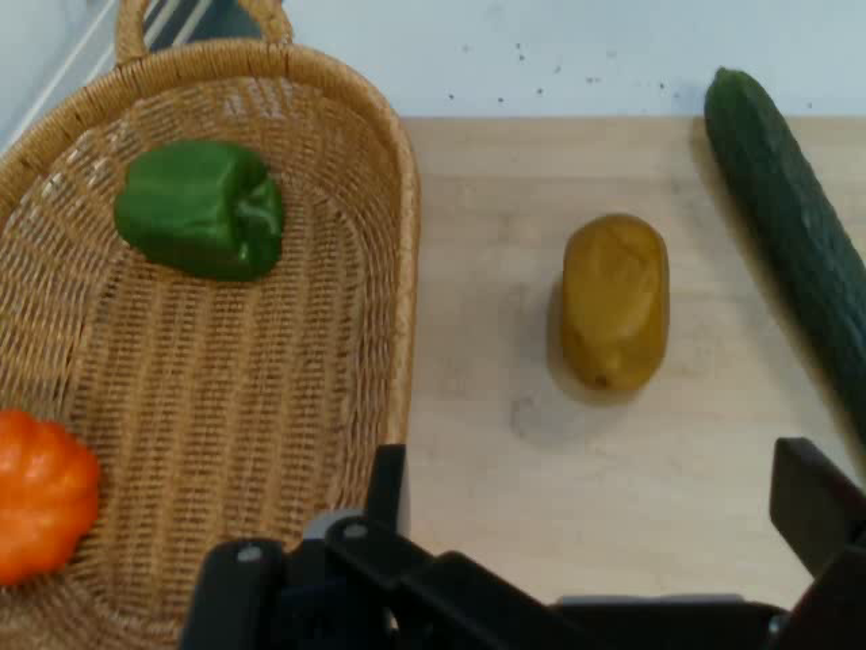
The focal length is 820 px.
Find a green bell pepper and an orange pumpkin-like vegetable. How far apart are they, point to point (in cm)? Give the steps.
Green bell pepper: pixel (200, 209), depth ≈ 43.6 cm
Orange pumpkin-like vegetable: pixel (39, 493), depth ≈ 38.9 cm
Offset in the image plane ≈ 15.4 cm
Depth offset = 43.6 − 38.9 = 4.7 cm
Straight-line distance = √(offset in the image plane² + depth offset²) = √(15.4² + 4.7²) = 16.1 cm
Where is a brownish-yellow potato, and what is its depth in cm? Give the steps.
Location: (614, 299)
Edges: (614, 214), (614, 393)
Size in pixels = 393 − 214 = 179 px
Physical size ≈ 8.8 cm
Distance = focal length × physical size ÷ size in pixels = 820 × 8.8 ÷ 179 = 40.3 cm
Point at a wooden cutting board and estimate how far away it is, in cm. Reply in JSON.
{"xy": [540, 446], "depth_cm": 41.2}
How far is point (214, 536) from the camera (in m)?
0.419
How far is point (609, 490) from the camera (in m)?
0.395
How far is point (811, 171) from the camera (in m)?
0.409
